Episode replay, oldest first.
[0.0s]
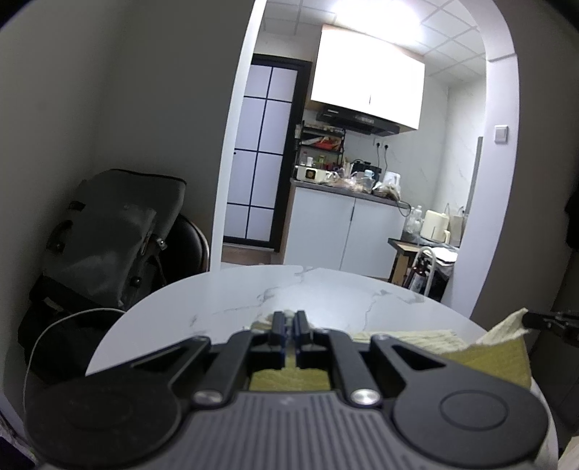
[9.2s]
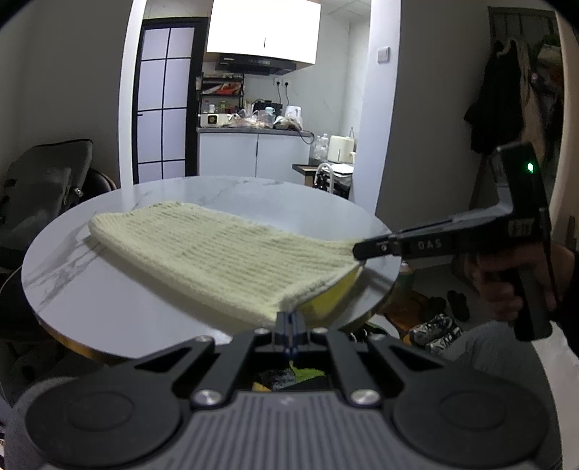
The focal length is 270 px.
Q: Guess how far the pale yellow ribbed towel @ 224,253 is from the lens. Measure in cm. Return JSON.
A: {"result_cm": 26.8}
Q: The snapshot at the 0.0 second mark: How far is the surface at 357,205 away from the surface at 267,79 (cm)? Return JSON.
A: {"result_cm": 150.2}
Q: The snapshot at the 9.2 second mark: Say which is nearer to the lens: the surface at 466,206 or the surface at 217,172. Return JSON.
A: {"result": "surface at 466,206"}
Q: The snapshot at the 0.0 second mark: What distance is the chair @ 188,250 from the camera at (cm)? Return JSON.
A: {"result_cm": 71.0}
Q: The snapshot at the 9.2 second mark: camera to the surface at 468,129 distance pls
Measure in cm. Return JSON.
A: {"result_cm": 127.4}
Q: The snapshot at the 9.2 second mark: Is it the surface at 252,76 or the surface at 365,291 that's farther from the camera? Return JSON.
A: {"result": "surface at 252,76"}
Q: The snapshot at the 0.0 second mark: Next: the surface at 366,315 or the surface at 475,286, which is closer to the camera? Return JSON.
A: {"result": "surface at 366,315"}
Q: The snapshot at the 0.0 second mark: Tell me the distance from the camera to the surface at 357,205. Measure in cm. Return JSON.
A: {"result_cm": 207.1}
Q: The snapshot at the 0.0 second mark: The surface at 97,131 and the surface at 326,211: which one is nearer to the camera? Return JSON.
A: {"result": "surface at 97,131"}
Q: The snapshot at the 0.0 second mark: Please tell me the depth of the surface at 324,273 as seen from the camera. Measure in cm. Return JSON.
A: {"result_cm": 52.9}
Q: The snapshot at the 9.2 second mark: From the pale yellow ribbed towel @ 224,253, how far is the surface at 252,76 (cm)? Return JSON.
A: {"result_cm": 264.6}
